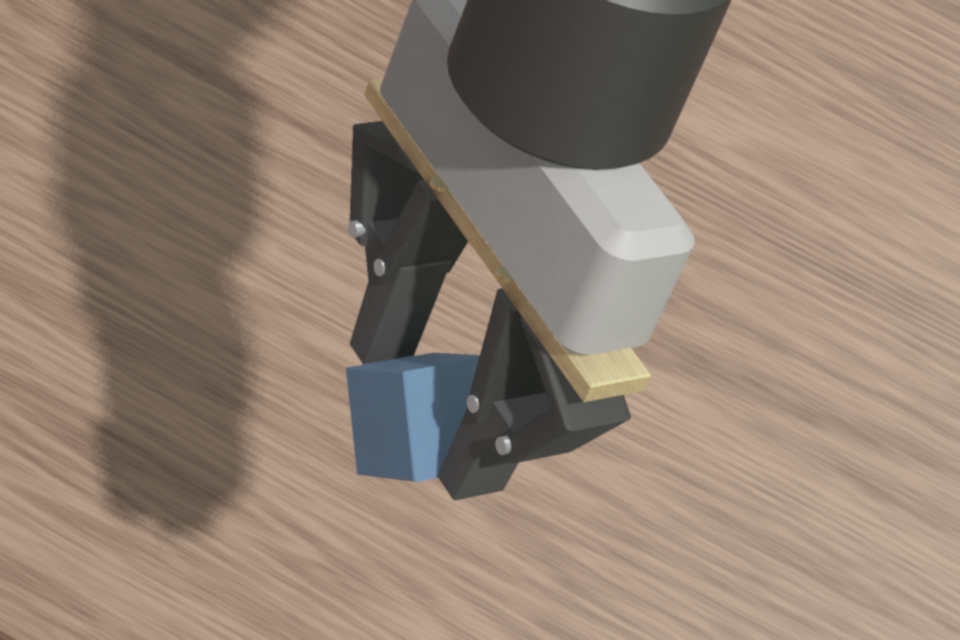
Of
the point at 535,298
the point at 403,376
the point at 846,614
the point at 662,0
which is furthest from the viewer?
the point at 846,614

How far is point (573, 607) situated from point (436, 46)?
1.079 ft

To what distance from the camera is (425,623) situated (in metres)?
1.02

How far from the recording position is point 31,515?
1.03 m

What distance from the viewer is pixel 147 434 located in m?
1.04

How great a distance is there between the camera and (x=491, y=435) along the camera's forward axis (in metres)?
0.76

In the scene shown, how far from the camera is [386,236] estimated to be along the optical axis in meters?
0.79

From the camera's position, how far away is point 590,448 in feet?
3.40

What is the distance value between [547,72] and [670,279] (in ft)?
0.20

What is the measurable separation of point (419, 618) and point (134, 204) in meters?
0.18

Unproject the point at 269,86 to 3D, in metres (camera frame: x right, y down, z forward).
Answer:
(-0.075, -0.084, 1.070)

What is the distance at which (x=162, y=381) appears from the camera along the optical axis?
1043 millimetres

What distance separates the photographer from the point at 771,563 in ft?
3.37

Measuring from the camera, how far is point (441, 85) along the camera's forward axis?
742 millimetres

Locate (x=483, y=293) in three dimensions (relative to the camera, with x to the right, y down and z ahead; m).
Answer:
(0.001, -0.009, 1.051)

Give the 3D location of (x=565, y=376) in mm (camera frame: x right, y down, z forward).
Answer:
(21, 14, 723)

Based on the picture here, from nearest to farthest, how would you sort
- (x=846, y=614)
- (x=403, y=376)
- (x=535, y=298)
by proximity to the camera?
1. (x=535, y=298)
2. (x=403, y=376)
3. (x=846, y=614)

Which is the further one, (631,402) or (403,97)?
(631,402)

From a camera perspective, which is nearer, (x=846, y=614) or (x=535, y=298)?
(x=535, y=298)

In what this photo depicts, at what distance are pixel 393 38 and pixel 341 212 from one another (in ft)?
0.22

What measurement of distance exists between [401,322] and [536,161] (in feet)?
0.32

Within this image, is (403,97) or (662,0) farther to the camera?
(403,97)

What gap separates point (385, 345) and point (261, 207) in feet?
0.88
